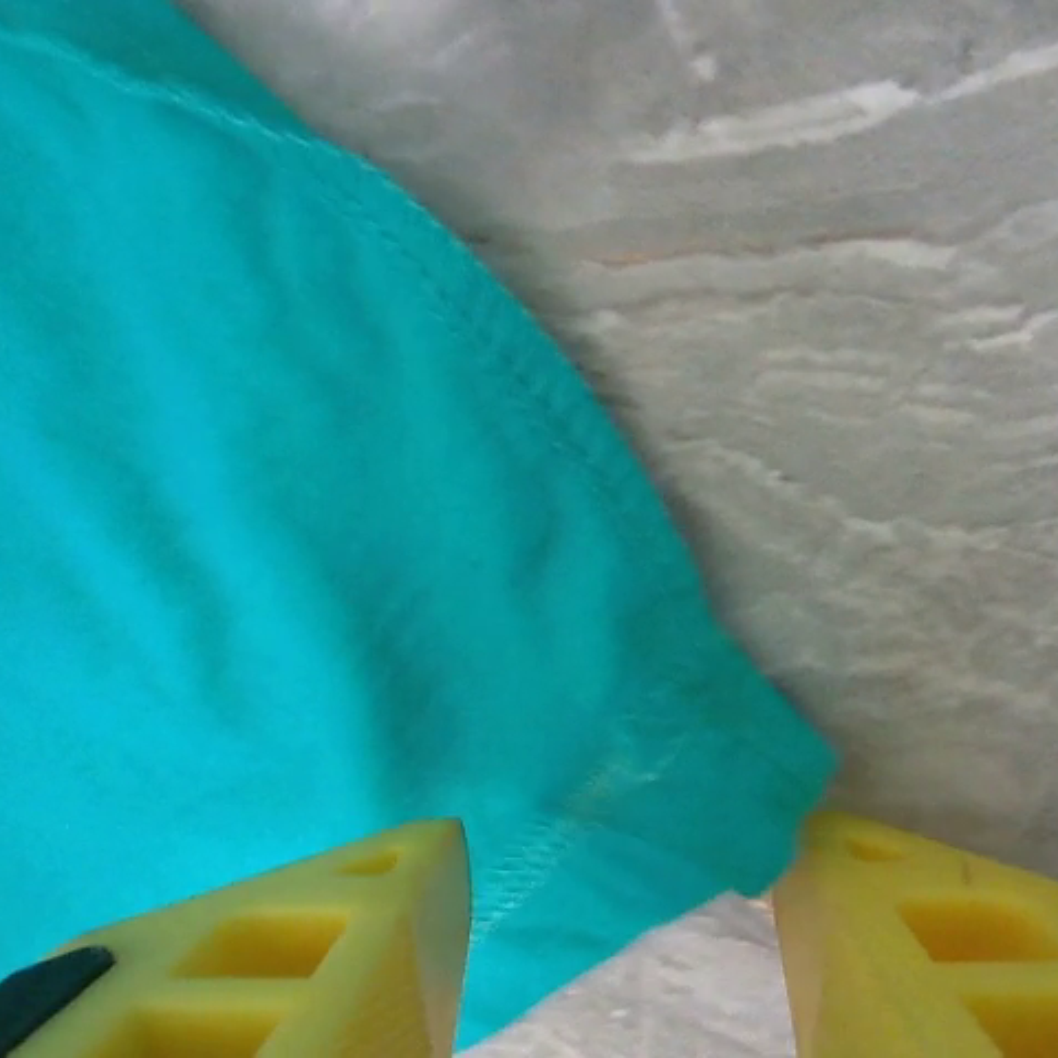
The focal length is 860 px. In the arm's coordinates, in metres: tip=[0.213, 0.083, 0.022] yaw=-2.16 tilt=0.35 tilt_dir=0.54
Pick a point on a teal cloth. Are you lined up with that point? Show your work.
Teal cloth: at (294, 563)
Spot straight below the gripper: (637, 827)
Error right in the picture ≈ -0.042 m
Error up in the picture ≈ 0.029 m
Picture right, in the arm's axes = (cos(yaw), sin(yaw)) = (cos(-2.16), sin(-2.16)) = (-0.556, -0.831)
Picture up, in the arm's axes = (-sin(yaw), cos(yaw)) = (0.831, -0.556)
Move = error right × picture right + error up × picture up = -0.042 × (-0.556, -0.831) + 0.029 × (0.831, -0.556) = (0.047, 0.019) m
New position = tip + move = (0.213, 0.083) + (0.047, 0.019) = (0.260, 0.102) m
Length of the move = √(0.047² + 0.019²) = 0.051 m
Lined up (within 0.02 m)? 0.051 ≥ 0.02, so no
